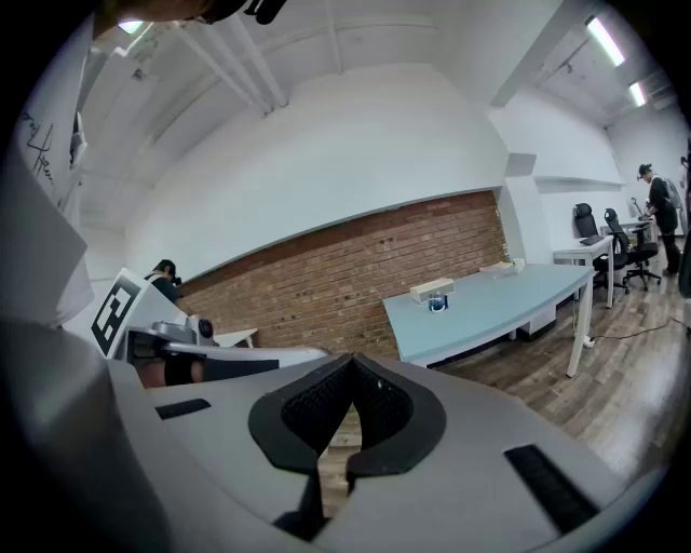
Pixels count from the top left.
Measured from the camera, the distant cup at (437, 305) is 28.2 in away.
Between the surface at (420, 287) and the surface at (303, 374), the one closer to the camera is the surface at (303, 374).
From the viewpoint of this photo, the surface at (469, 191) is 41.0 in away.
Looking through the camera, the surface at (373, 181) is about 42.2 in away.
